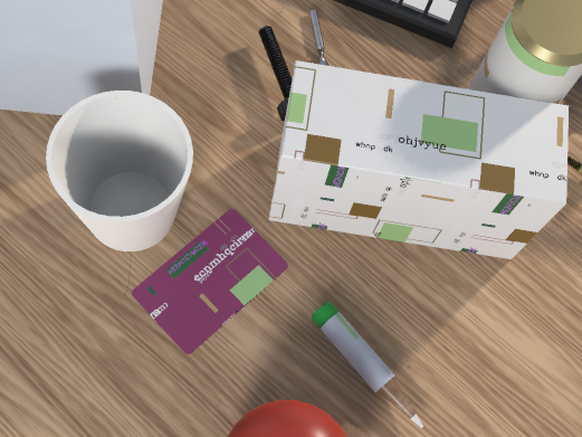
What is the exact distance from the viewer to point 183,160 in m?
0.51

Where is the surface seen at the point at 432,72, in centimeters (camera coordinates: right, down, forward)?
(9.9, -10.2, 62.4)

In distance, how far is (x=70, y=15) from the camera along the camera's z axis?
0.48 metres

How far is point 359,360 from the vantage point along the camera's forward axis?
0.53m

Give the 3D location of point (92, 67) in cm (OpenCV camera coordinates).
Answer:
(-11.8, -9.0, 52.7)

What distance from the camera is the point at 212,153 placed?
1.919 feet

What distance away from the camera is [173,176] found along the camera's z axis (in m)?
0.54

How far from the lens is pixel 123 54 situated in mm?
511

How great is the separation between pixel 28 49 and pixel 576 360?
0.38 m

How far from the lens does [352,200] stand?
0.52 meters

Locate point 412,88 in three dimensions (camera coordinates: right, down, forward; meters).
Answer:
(0.069, -0.074, 0.507)

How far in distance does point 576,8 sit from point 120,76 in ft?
0.87

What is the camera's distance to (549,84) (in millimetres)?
498

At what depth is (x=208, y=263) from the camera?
0.56 m
